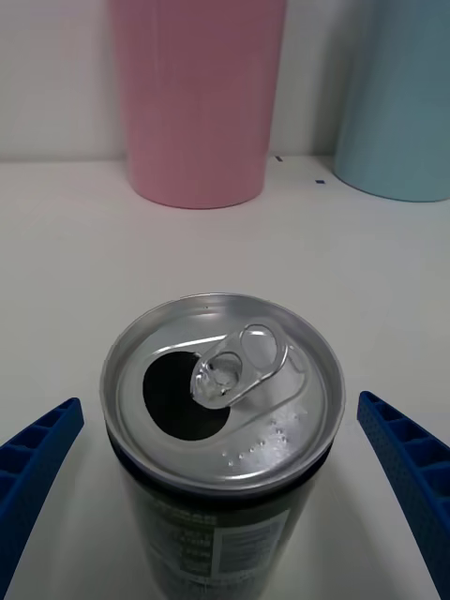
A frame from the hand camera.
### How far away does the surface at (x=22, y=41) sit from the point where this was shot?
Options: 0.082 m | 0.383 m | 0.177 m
0.383 m

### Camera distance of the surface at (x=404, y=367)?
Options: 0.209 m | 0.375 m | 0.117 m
0.209 m

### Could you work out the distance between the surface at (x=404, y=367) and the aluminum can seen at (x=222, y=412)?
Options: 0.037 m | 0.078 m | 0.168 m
0.168 m

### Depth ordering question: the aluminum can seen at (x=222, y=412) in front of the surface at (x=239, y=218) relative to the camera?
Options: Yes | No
Yes

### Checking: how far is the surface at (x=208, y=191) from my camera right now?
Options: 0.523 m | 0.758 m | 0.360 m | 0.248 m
0.360 m

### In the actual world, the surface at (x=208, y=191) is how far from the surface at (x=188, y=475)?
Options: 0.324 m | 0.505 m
0.324 m

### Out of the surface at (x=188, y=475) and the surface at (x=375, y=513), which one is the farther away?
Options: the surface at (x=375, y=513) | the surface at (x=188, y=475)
the surface at (x=375, y=513)

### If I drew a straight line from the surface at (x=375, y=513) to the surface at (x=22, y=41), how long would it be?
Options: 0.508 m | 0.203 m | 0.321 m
0.508 m

